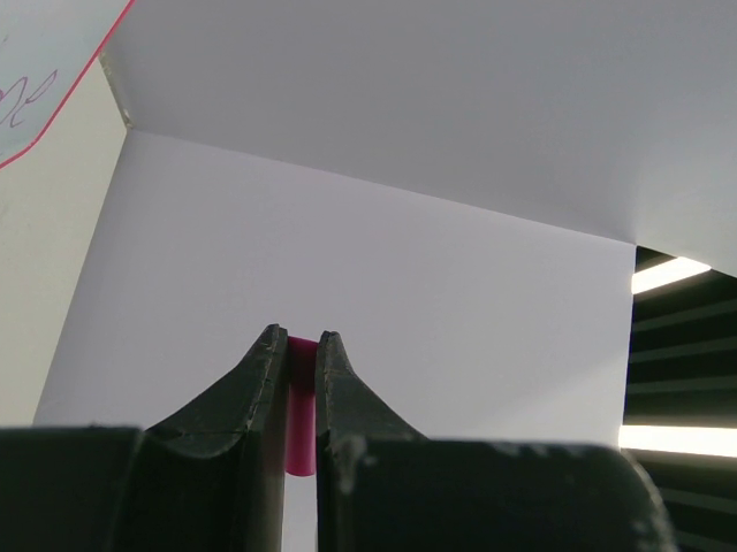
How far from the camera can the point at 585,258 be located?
36.75 inches

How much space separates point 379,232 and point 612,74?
1.332 ft

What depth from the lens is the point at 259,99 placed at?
2.314 feet

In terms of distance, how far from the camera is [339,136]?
0.763 m

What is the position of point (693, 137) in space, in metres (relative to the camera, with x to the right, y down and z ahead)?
(0.402, -0.172, 0.656)

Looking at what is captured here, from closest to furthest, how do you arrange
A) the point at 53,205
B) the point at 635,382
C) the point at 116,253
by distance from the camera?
the point at 53,205 < the point at 116,253 < the point at 635,382

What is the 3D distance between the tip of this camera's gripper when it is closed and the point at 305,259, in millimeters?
675

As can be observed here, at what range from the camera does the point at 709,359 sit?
192.9 centimetres

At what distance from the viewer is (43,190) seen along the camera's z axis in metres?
0.530

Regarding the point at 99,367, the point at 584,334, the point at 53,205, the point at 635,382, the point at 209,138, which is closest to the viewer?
the point at 53,205

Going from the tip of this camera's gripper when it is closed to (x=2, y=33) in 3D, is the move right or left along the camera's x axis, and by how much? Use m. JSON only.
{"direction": "left", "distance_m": 0.166}

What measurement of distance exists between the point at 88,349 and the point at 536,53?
2.311 feet

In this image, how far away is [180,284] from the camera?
2.480 feet

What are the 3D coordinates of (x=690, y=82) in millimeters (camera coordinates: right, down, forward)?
(348, -211, 575)

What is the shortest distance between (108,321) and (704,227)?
948mm

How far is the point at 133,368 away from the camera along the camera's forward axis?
0.703 m

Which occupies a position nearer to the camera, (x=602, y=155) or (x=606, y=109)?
(x=606, y=109)

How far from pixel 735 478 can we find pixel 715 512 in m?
0.130

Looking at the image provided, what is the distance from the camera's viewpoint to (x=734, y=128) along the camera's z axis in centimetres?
63.0

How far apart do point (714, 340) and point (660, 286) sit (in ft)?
1.200

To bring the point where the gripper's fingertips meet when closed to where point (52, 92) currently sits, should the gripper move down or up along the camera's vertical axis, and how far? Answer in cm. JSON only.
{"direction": "up", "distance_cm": 16.4}

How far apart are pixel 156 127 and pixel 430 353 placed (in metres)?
0.588

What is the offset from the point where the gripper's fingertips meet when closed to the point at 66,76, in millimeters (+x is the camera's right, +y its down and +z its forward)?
(-217, -175, 219)

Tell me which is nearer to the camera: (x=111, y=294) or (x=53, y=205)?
(x=53, y=205)

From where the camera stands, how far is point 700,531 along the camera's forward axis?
5.795ft

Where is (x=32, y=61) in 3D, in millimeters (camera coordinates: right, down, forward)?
(-209, -134, 291)
